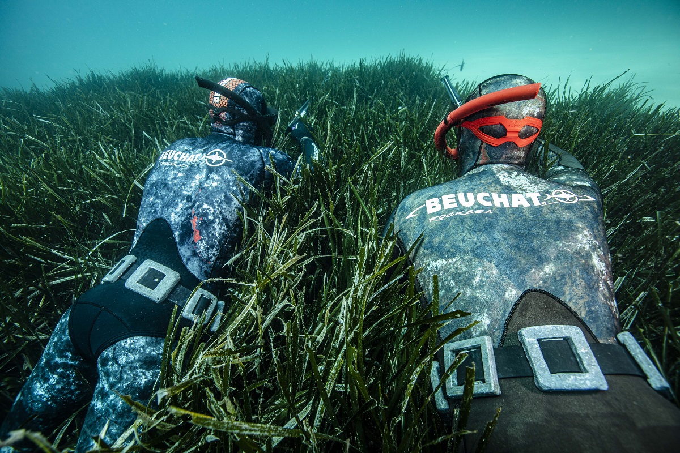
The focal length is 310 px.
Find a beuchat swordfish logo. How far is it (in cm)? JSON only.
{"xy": [492, 203], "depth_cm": 61.6}
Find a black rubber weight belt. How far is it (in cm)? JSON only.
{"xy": [553, 359], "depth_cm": 43.7}
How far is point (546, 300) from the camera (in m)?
0.51
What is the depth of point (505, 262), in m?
0.55
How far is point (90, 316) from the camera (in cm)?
60.7
